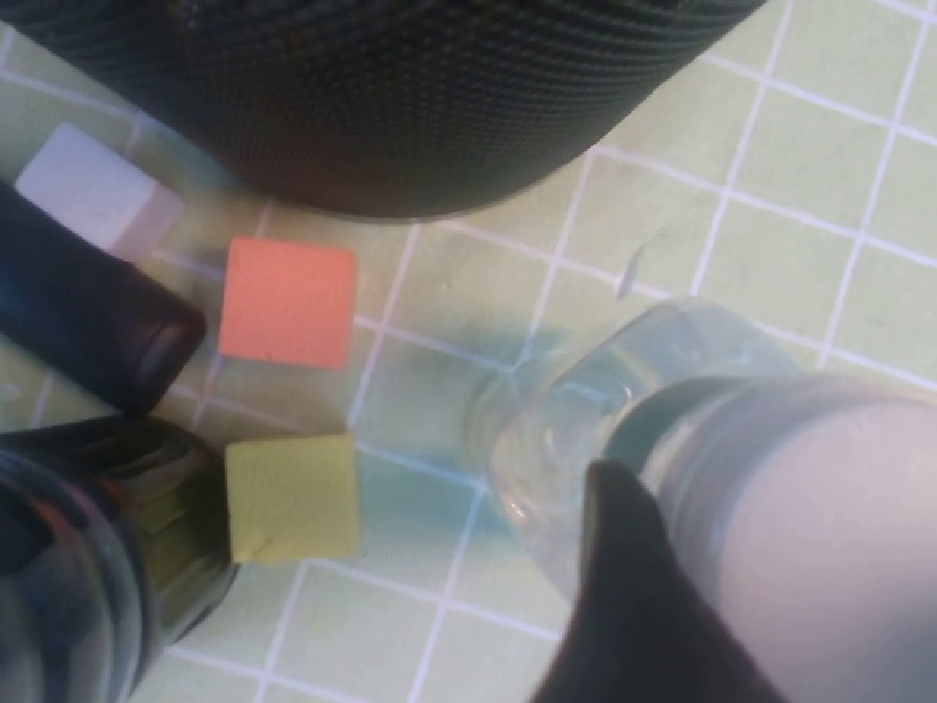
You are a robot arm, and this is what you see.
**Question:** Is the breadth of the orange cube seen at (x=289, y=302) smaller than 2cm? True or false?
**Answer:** false

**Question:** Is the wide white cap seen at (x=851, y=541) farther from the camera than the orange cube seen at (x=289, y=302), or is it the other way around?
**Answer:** the orange cube

